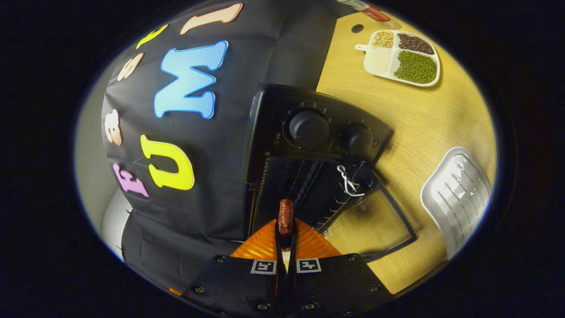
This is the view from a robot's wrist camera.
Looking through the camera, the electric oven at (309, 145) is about 12.4 cm away.
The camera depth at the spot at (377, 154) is 18.8 cm.
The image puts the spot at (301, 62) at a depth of 32.2 cm.
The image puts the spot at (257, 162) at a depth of 14.4 cm.
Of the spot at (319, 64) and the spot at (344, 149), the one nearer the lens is the spot at (344, 149).
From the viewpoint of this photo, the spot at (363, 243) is 18.0 cm away.
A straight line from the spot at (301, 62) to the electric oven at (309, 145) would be 37.7 cm long.
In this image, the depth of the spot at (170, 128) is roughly 41.5 cm.
